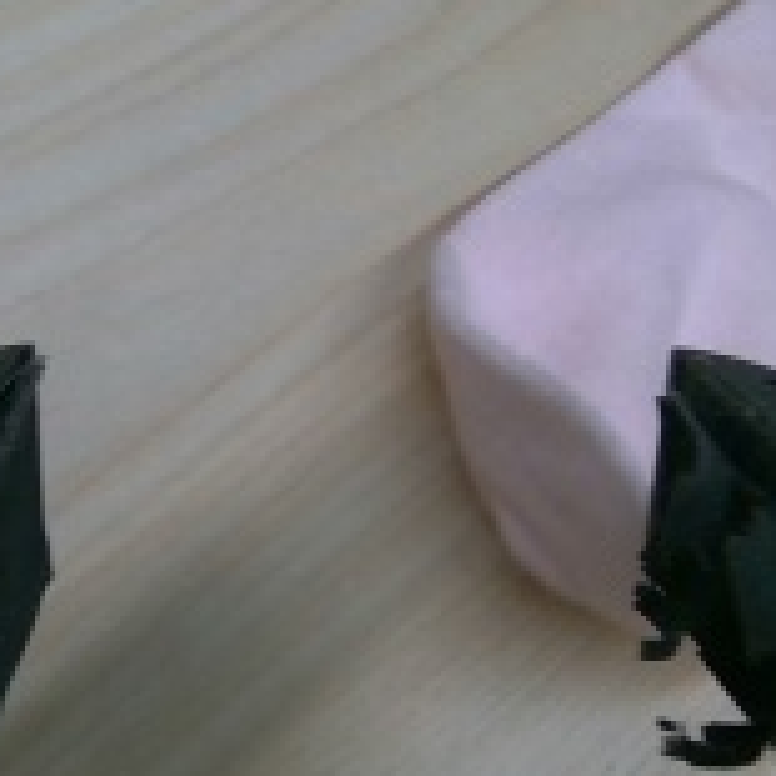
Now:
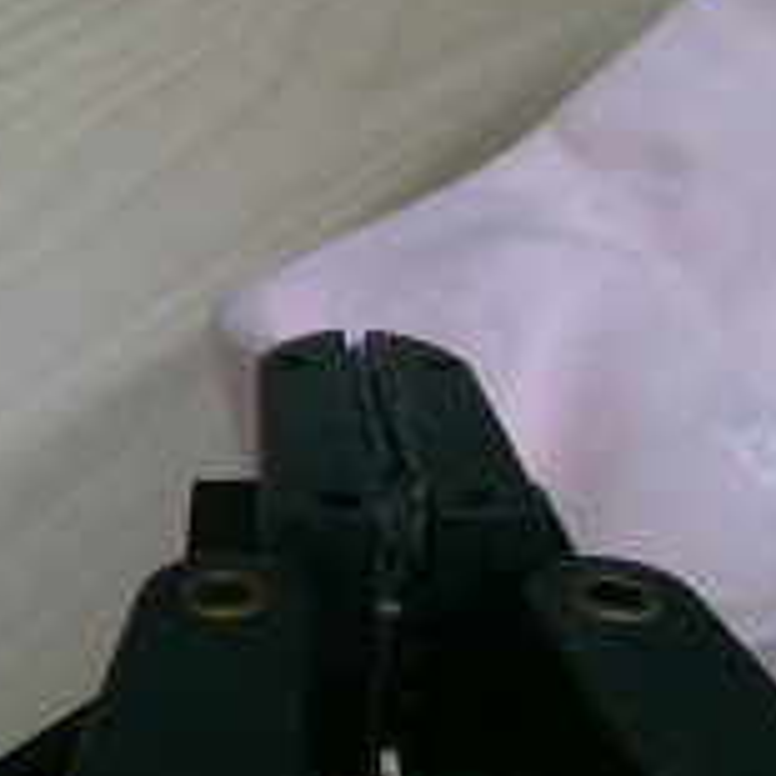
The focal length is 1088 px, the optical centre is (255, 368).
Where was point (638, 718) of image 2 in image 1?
on the gripper
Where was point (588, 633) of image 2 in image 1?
on the gripper
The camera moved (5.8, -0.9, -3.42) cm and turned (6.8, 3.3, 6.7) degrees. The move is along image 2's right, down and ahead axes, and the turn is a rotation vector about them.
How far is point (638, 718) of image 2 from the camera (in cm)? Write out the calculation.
Same point in image 1: it moves with the camera, so can't triangulate
Estimated depth ≈ 6.0 cm
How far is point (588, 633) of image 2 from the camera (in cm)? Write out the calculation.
Same point in image 1: it moves with the camera, so can't triangulate
Estimated depth ≈ 6.6 cm
